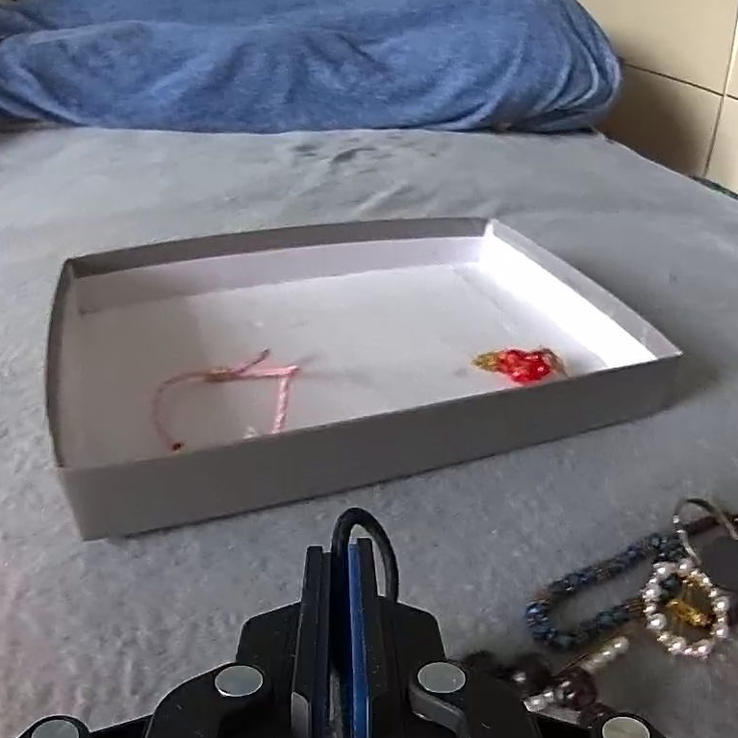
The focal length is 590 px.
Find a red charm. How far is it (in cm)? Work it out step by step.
Position in the image: (521, 367)
Edge pixels: (475, 366), (563, 366)
Size in the image = 563 − 475 = 88 px
Physical size ≈ 4.6 cm
Depth = focal length × physical size / size in the image = 590 × 4.6 / 88 = 30.8 cm
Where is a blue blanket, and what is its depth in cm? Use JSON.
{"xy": [414, 40], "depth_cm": 92.1}
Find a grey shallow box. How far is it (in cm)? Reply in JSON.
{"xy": [381, 314], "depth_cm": 34.2}
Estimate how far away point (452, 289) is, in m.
0.38
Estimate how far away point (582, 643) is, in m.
0.18
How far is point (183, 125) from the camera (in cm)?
85.4
